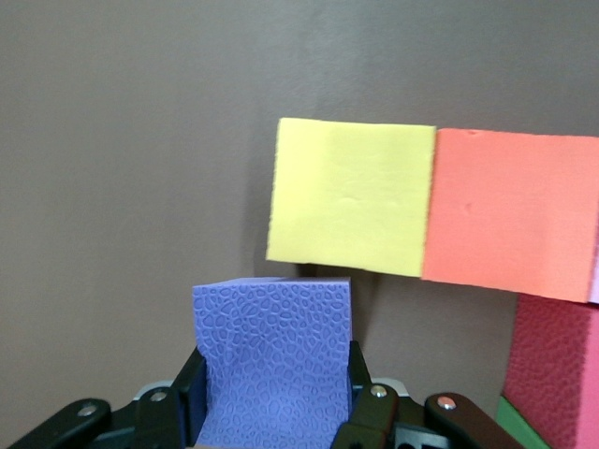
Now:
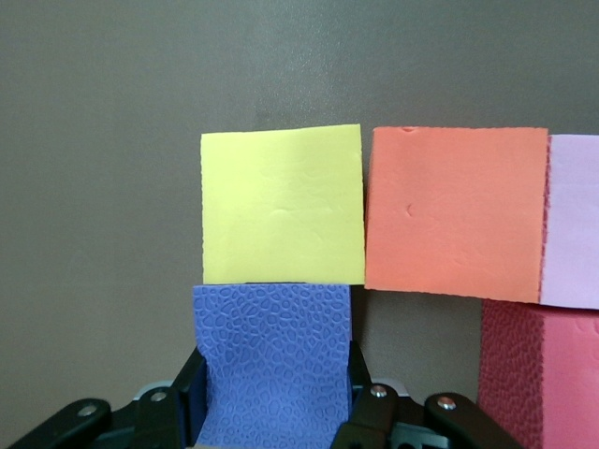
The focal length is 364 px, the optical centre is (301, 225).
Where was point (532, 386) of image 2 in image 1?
[570, 376]
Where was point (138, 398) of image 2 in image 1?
on the gripper
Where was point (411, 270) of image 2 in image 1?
[467, 264]
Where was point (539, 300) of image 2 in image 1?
[588, 299]
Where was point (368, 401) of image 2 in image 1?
on the gripper
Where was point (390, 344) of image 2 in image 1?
[426, 332]
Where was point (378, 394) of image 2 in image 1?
on the gripper
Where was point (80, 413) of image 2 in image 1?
on the gripper
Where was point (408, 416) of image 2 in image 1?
on the gripper
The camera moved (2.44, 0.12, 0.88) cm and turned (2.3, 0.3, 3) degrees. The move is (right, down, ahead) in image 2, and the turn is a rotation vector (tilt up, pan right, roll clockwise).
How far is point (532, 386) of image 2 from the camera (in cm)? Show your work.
In image 1: (570, 376)
Lens distortion: small
Corrected for the turn = (570, 376) rotated by (-2.3, -0.3, -3) degrees = (580, 378)
Shift in x = 580 - 532 = 48 px
Pixels from centre = 580 - 301 = 279 px
Depth = (focal length * move right - pixels from centre * move ahead) / shift = (364 * 2.44 - 279 * 0.88) / 48 = (888.16 - 245.52) / 48 = 642.64 / 48 = 13.4 cm
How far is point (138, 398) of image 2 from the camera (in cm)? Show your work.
In image 1: it moves with the camera, so can't triangulate
Estimated depth: about 11.4 cm
